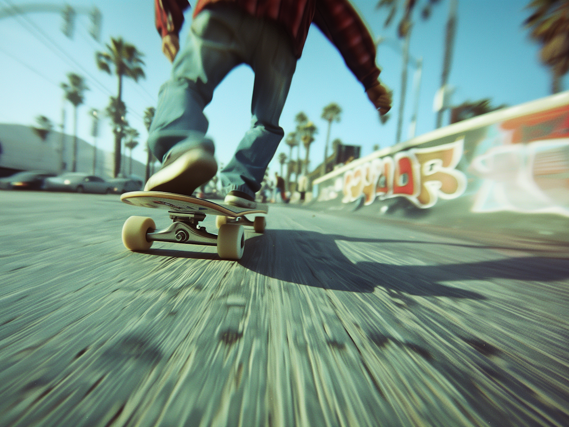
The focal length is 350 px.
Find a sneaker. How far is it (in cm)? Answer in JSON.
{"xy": [185, 169], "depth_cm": 64.3}
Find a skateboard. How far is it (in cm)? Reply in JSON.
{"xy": [190, 223], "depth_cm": 75.9}
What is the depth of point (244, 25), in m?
0.793
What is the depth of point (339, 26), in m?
1.026
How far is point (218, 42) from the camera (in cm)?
76.7
